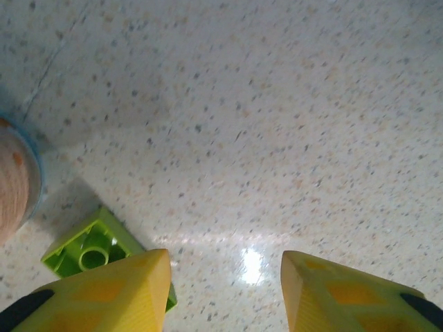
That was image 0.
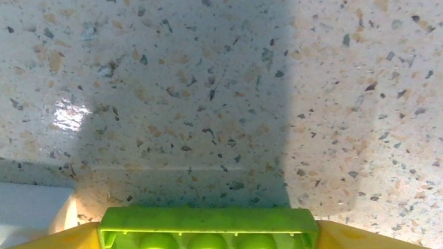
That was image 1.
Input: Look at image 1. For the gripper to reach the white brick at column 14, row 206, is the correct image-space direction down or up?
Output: up
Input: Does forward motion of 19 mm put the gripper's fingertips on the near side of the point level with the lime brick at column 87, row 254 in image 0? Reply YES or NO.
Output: YES
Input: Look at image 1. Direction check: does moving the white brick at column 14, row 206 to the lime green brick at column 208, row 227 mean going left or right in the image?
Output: right
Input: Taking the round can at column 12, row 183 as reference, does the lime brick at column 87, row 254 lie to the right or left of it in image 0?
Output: right
